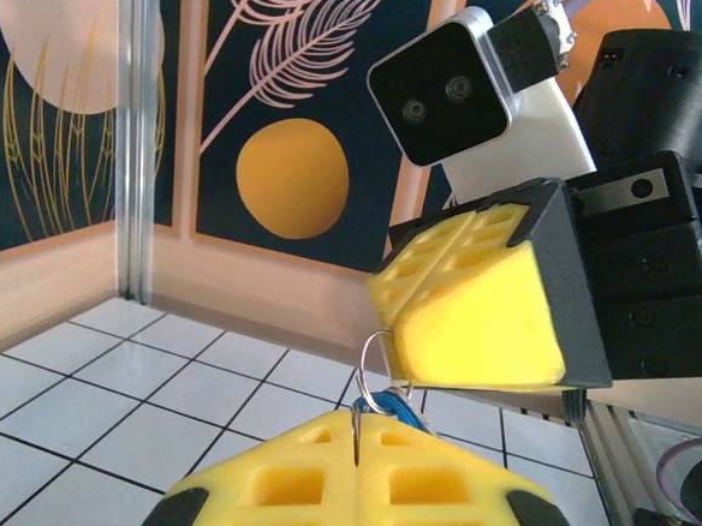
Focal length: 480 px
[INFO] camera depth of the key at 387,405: 10.5 cm
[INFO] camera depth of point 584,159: 16.9 cm
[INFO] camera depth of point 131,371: 57.0 cm
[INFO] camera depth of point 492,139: 16.6 cm
